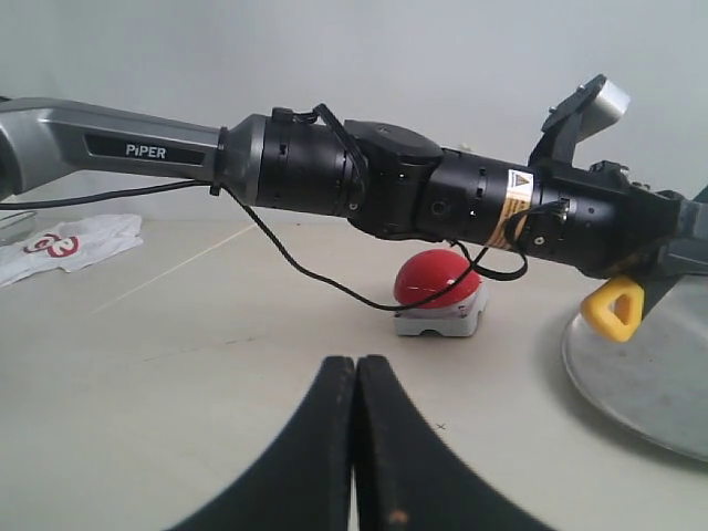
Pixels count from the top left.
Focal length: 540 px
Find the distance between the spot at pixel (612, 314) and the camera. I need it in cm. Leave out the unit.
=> 35.8
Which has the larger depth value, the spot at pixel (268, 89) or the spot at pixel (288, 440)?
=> spot at pixel (268, 89)
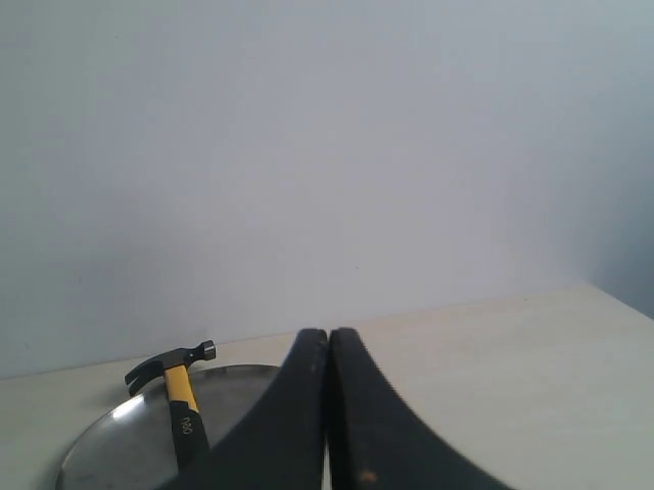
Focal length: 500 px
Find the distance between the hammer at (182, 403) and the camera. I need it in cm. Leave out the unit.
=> 49.7
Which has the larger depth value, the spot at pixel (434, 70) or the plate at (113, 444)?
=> spot at pixel (434, 70)
